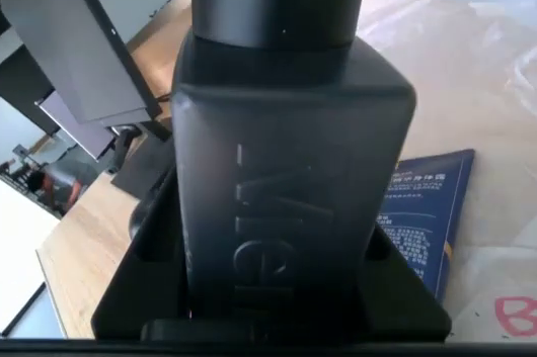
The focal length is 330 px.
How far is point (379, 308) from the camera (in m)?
0.070
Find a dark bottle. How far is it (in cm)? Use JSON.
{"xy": [293, 99], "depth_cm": 4.9}
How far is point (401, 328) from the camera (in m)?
0.066
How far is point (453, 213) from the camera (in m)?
0.204
